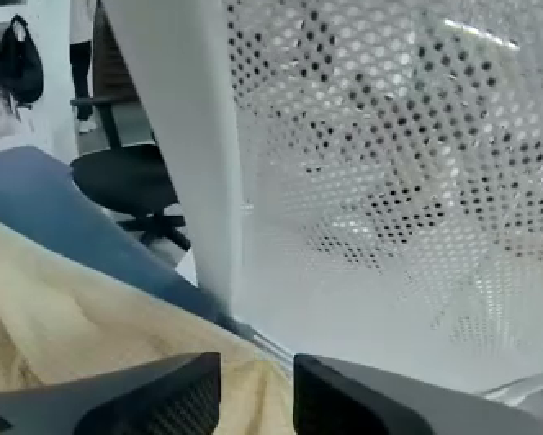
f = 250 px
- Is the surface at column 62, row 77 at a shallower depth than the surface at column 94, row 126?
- yes
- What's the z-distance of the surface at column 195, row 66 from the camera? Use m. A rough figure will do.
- 0.06 meters
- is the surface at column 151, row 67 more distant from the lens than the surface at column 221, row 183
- no
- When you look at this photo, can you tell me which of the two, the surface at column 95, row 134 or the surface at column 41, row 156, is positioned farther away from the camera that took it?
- the surface at column 95, row 134
